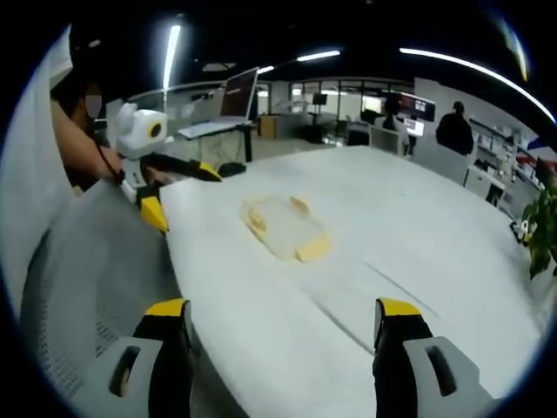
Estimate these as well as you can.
farther from camera: the container at (x=284, y=226) or point (x=300, y=275)? Answer in a sentence.
Given the container at (x=284, y=226) and point (x=300, y=275), the farther one from the lens is the container at (x=284, y=226).
I'm trying to figure out if point (x=232, y=74) or point (x=399, y=259) is closer to the camera. Which? Answer in a sentence.
Between point (x=232, y=74) and point (x=399, y=259), the one closer to the camera is point (x=399, y=259).
From the camera's point of view, which is nearer: point (x=224, y=337) or point (x=268, y=67)? Answer in a sentence.
In the comparison between point (x=224, y=337) and point (x=268, y=67), the closer to the camera is point (x=224, y=337).
What distance is point (x=411, y=169) from the camera at? Answer in centimeters. Answer in a sentence.
The distance between the lens and point (x=411, y=169) is 72.9 centimeters.
How far away does point (x=224, y=110) sit from the point where this was shot? Answer in centimeters. Answer in a sentence.
Along the camera's viewing axis, point (x=224, y=110) is 80.1 centimeters out.
So how far is point (x=224, y=110) from the container at (x=284, y=226)? Answer in centimeters. Answer in a sentence.
The 3D distance between point (x=224, y=110) and the container at (x=284, y=226) comes to 77.9 centimeters.
